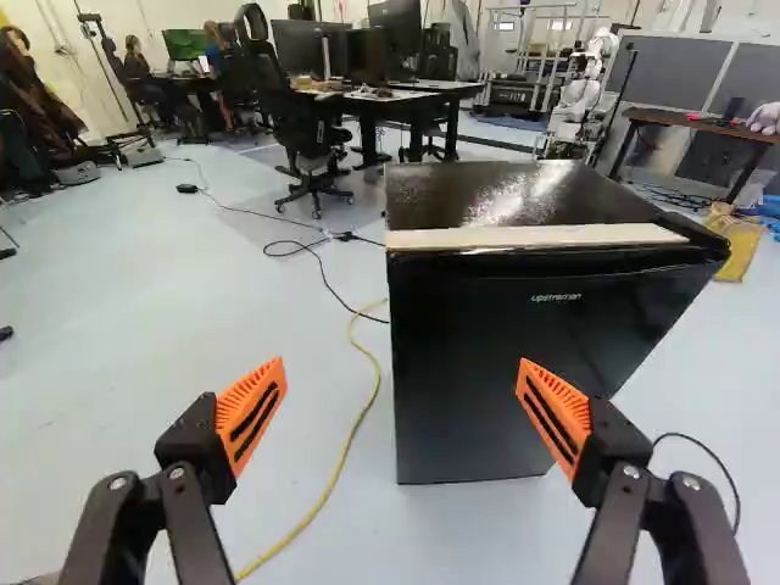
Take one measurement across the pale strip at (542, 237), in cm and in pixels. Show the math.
Actual size ≈ 41.5 cm
Endpoints: (385, 241), (677, 234)
Apparent size = √((677 - 385)² + (241 - 234)²) = 292 px
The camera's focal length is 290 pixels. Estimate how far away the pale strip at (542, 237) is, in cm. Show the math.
Depth = focal length × actual size / apparent size = 290 × 41.5 / 292 = 41.2 cm
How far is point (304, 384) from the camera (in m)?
1.118
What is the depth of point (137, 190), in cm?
281.0
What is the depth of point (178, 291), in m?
1.573
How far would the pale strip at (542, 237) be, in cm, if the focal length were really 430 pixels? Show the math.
Depth = focal length × actual size / apparent size = 430 × 41.5 / 292 = 61.1 cm
